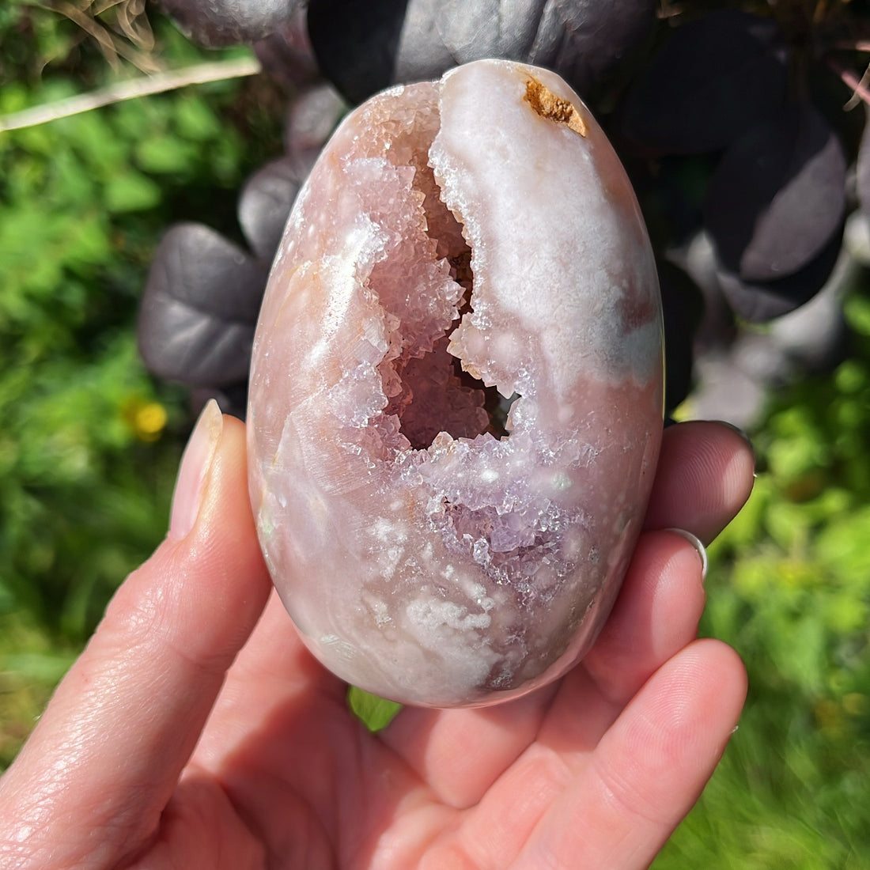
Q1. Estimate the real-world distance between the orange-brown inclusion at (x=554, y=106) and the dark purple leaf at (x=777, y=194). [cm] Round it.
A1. 4

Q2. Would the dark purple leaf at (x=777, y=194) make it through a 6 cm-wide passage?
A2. yes

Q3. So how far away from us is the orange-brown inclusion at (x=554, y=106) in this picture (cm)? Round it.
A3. 18

